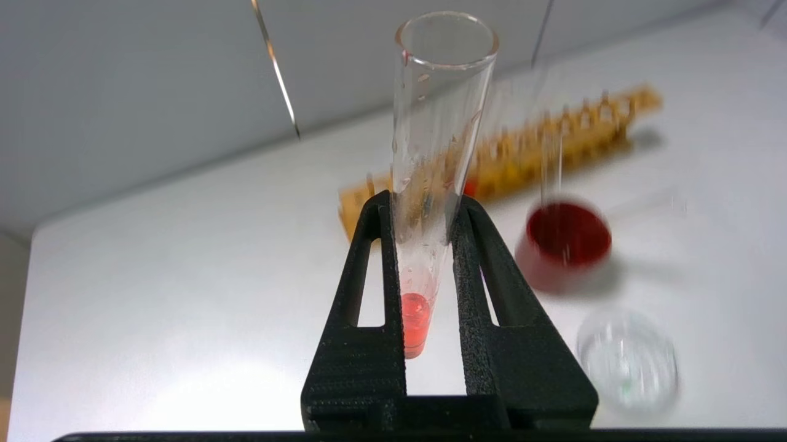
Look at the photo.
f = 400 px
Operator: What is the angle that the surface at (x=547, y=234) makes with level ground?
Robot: 66°
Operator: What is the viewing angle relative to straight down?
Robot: 32°
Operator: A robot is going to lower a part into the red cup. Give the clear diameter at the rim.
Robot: 7.4 centimeters
